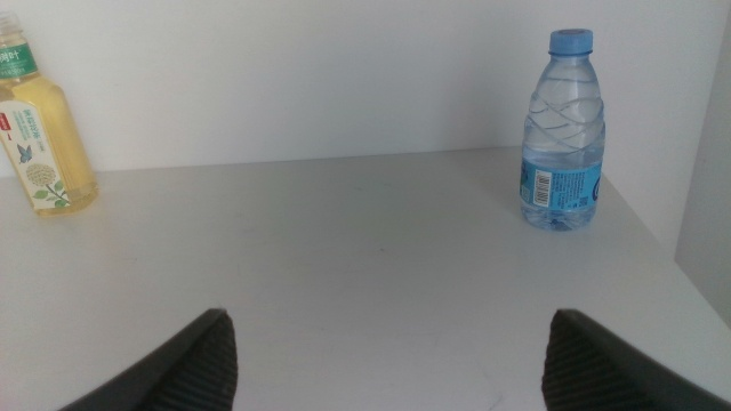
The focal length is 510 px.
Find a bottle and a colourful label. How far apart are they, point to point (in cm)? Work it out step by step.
Bottle: at (564, 120), depth ≈ 40.4 cm
Colourful label: at (556, 188), depth ≈ 42.1 cm
Difference in the image plane ≈ 5.3 cm
Depth difference = 42.1 - 40.4 = 1.7 cm
Straight-line distance = √(difference in the image plane² + depth difference²) = √(5.3² + 1.7²) = 5.6 cm
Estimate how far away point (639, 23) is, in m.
0.56
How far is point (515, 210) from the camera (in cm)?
49.9
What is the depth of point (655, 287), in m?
0.38
